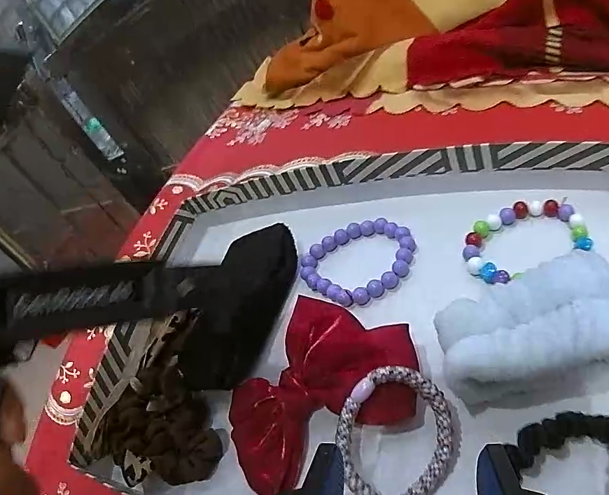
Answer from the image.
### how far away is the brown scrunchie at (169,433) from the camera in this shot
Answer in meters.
Around 0.219 meters

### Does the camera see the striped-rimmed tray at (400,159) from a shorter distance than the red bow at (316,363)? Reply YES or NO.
NO

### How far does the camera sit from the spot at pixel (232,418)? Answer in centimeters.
Around 21.7 centimeters

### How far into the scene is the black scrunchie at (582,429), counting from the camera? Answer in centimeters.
Around 13.2 centimeters

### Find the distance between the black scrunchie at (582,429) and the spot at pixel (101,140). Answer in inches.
Around 51.0 inches

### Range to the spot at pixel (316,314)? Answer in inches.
Around 8.8 inches

